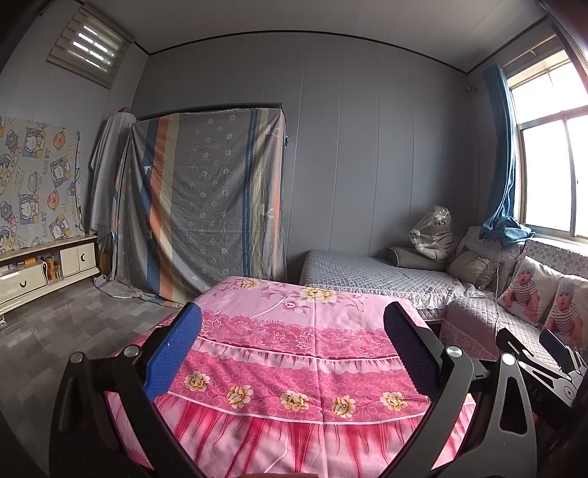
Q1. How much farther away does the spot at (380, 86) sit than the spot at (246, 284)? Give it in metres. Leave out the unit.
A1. 1.08

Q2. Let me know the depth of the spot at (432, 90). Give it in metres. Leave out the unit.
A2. 1.81

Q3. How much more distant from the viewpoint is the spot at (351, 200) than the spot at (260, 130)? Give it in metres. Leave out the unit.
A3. 0.55

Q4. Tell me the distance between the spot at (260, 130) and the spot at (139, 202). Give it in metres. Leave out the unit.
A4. 1.21

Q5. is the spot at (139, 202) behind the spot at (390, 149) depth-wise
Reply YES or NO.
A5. NO

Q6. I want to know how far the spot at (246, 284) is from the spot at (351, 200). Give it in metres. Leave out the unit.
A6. 1.55

